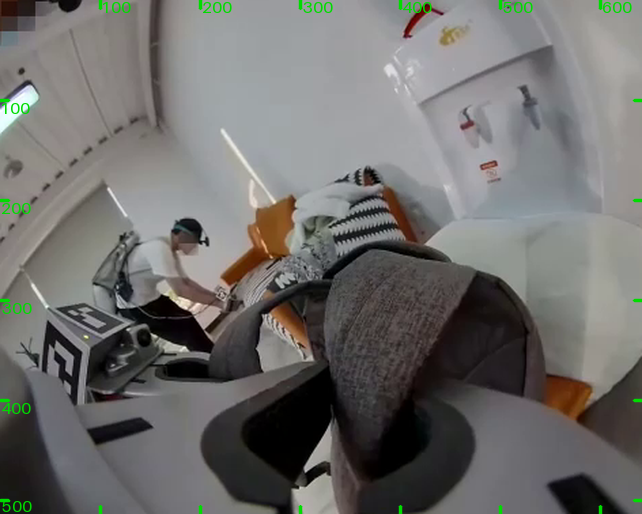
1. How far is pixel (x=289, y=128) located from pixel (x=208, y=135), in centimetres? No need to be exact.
110 cm
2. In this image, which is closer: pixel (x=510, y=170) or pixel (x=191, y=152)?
pixel (x=510, y=170)
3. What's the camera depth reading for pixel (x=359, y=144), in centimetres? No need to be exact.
77 cm
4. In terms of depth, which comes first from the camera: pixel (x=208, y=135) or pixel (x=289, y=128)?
pixel (x=289, y=128)
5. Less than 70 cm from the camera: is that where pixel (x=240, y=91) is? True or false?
false
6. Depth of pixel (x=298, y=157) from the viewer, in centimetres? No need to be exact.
106 cm
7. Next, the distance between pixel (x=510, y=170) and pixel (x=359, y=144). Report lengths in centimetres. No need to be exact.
62 cm
